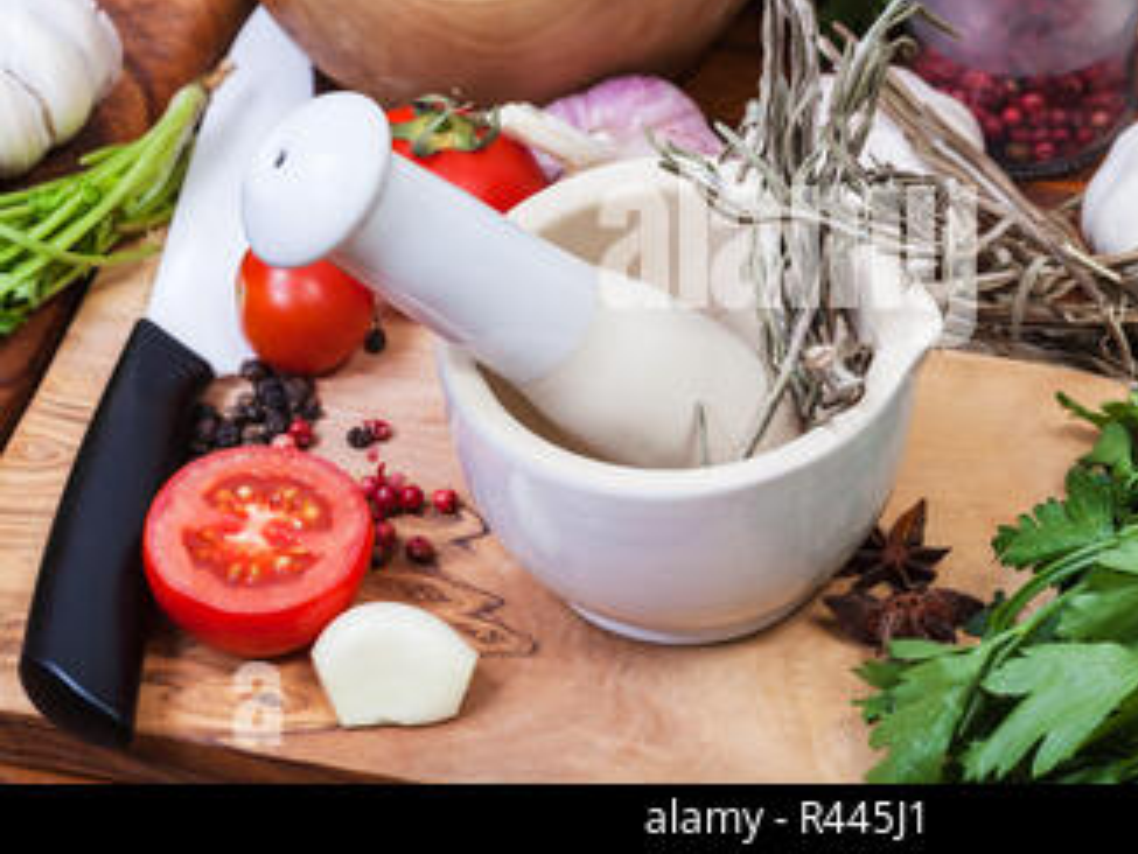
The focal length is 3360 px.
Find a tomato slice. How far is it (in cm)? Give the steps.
Pixel: (257, 547)
Edges: (148, 572), (369, 523)
Size in pixels = √((369 − 148)² + (572 − 523)²) = 226 px
True size ≈ 5.1 cm
Distance from the camera = focal length × true size ÷ size in pixels = 3360 × 5.1 ÷ 226 = 75.8 cm
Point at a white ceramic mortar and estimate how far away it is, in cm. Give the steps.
Pixel: (688, 512)
Edges: (453, 435), (894, 474)
Size in pixels = √((894 − 453)² + (474 − 435)²) = 443 px
True size ≈ 9.3 cm
Distance from the camera = focal length × true size ÷ size in pixels = 3360 × 9.3 ÷ 443 = 70.5 cm
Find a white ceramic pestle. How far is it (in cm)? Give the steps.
Pixel: (509, 295)
Edges: (264, 148), (775, 442)
Size in pixels = √((775 − 264)² + (442 − 148)²) = 590 px
True size ≈ 12.1 cm
Distance from the camera = focal length × true size ÷ size in pixels = 3360 × 12.1 ÷ 590 = 68.9 cm
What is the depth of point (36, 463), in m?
0.80
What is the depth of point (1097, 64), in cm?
86.4
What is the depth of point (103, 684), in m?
0.73
